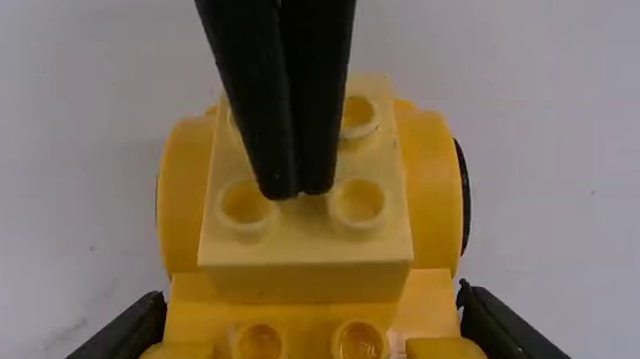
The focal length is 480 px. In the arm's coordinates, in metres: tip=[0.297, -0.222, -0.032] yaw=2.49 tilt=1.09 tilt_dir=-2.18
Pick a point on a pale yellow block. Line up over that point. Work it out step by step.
Pale yellow block: at (305, 243)
Spot straight below the gripper: (315, 316)
Gap right in the picture ≈ 0.000 m
Gap up in the picture ≈ 0.003 m
Picture right, in the arm's axes = (cos(yaw), sin(yaw)) = (cos(2.49), sin(2.49)) = (-0.795, 0.606)
Picture up, in the arm's axes = (-sin(yaw), cos(yaw)) = (-0.606, -0.795)
Move = gap right * picture right + gap up * picture up = 0.000 * (-0.795, 0.606) + 0.003 * (-0.606, -0.795) = (-0.002, -0.002) m
New position = tip + move = (0.297, -0.222) + (-0.002, -0.002) = (0.295, -0.224) m
Distance to move = sqrt((-0.002)^2 + (-0.002)^2) = 0.003 m
Lined up already (within 0.02 m)? 0.003 < 0.02, so yes
